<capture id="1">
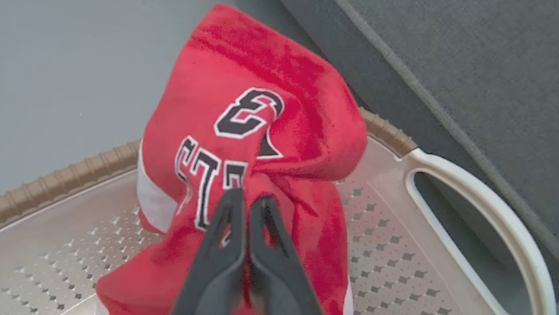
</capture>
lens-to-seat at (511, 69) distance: 24.8cm.
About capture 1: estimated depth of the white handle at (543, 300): 19.1cm.
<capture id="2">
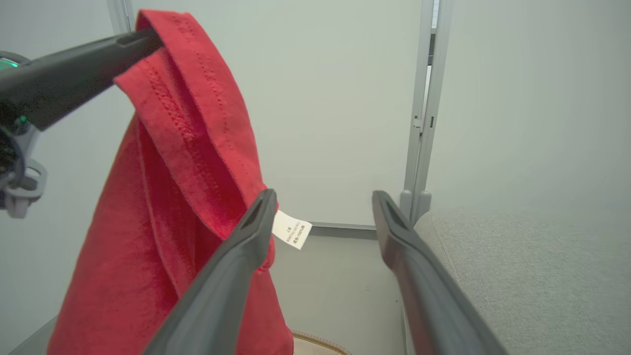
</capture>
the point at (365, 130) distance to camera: 83.4cm.
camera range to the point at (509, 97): 71.7cm.
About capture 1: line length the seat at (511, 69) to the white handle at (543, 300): 13.7cm.
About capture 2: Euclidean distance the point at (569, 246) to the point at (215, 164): 52.5cm.
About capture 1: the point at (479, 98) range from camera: 27.1cm.
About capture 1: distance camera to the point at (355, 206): 25.8cm.
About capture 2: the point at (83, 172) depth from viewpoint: 65.5cm.
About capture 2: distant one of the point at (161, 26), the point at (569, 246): The point at (569, 246).
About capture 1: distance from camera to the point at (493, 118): 27.0cm.
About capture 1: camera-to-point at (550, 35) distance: 22.6cm.
